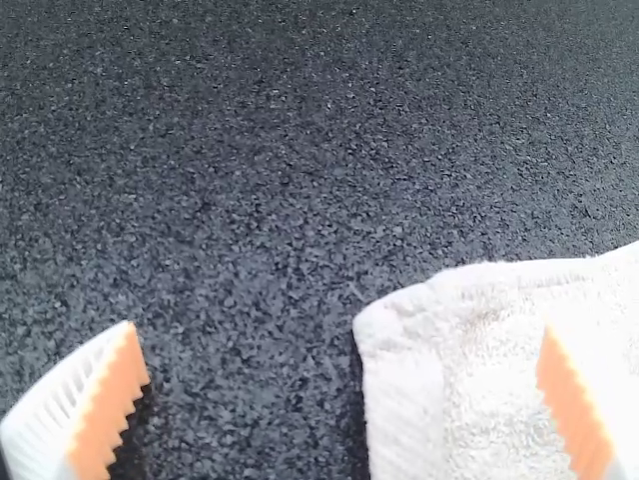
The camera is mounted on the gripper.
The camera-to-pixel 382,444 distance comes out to 10.9 cm.
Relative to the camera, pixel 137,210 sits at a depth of 13.7 cm.
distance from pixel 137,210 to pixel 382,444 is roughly 8.6 cm
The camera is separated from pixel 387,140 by 17.2 cm.
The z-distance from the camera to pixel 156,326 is 12.1 cm.
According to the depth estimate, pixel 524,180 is 17.7 cm from the camera.
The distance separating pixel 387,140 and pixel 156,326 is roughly 9.3 cm.
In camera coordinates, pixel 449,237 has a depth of 15.6 cm.
